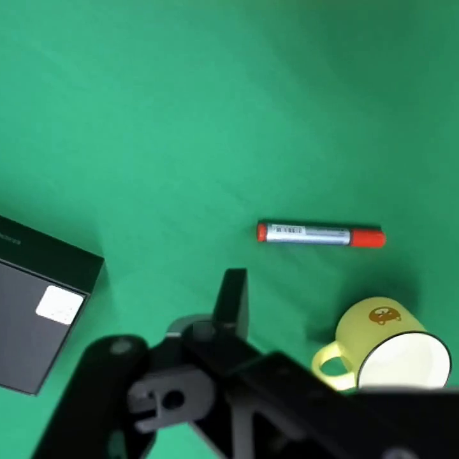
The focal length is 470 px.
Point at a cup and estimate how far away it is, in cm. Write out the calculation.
Location: (375, 328)
Endpoints: (326, 345), (441, 341)
Apparent span = sqrt((441 - 326)**2 + (345 - 341)**2) = 115 px
Physical span ~ 11.4 cm
Depth = focal length * physical span / apparent span = 470 * 11.4 / 115 = 46.6 cm
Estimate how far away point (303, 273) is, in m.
0.473
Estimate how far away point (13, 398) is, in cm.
45.0
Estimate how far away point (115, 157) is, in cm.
39.6
